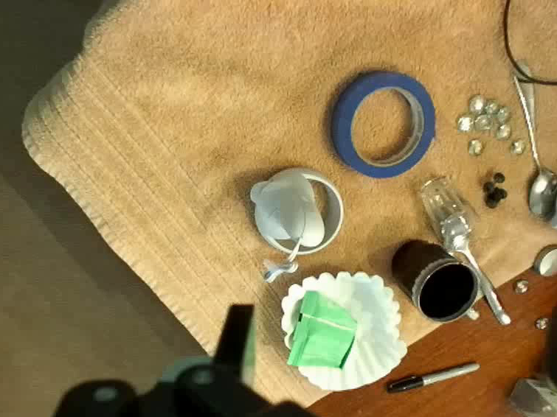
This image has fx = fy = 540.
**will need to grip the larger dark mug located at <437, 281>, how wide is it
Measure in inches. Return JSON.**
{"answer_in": 2.6}

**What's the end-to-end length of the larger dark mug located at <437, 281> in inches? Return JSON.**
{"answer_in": 4.1}

